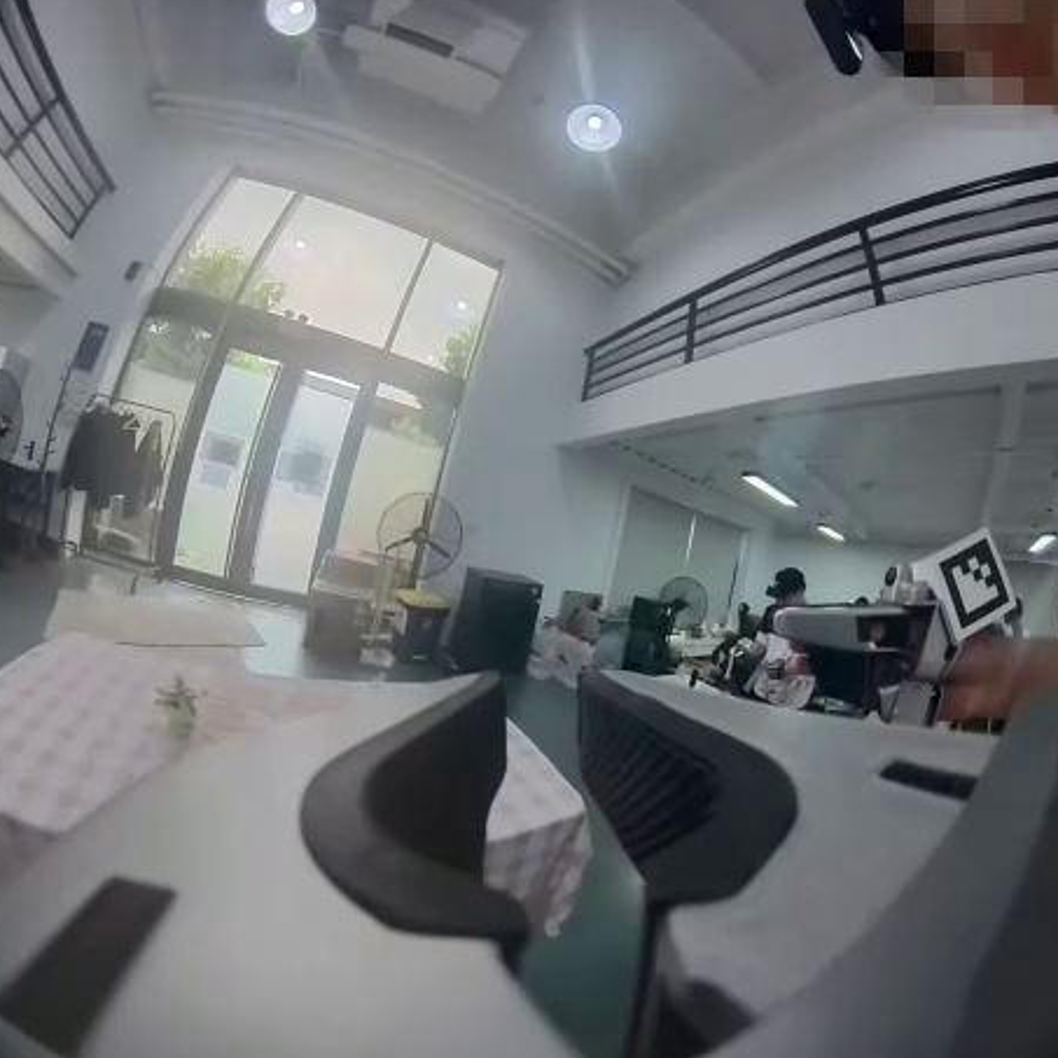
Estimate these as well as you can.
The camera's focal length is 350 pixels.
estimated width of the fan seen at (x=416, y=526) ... 71cm
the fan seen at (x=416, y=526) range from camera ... 307cm
